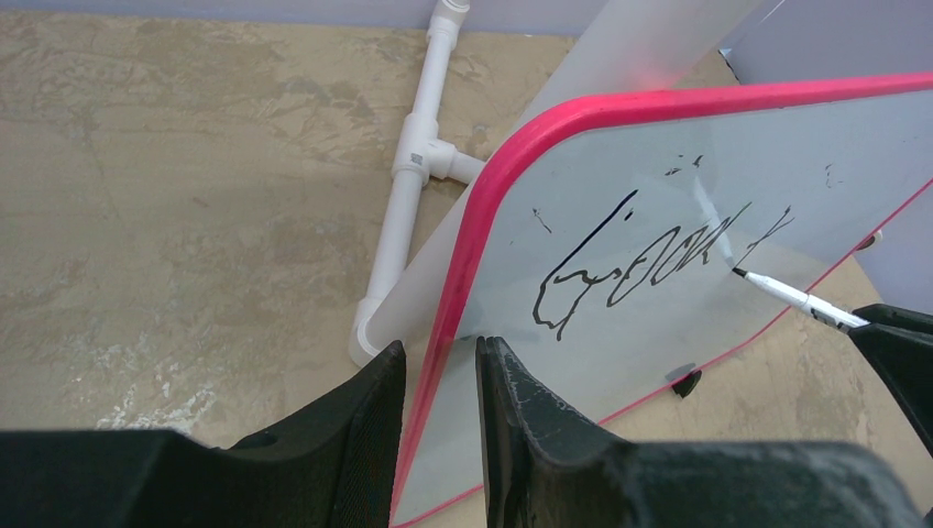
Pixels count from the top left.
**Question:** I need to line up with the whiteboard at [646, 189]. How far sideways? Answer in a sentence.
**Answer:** To line the gripper up with the whiteboard, it needs to move 2.2 inches right.

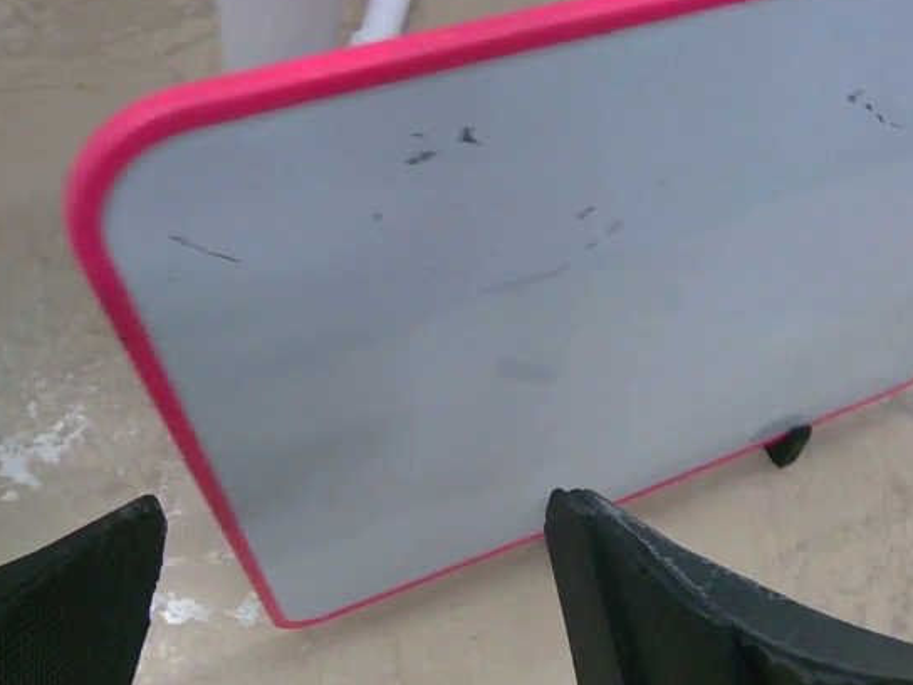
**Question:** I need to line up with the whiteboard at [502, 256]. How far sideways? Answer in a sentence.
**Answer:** To line the gripper up with the whiteboard, it needs to move 1.2 inches right.

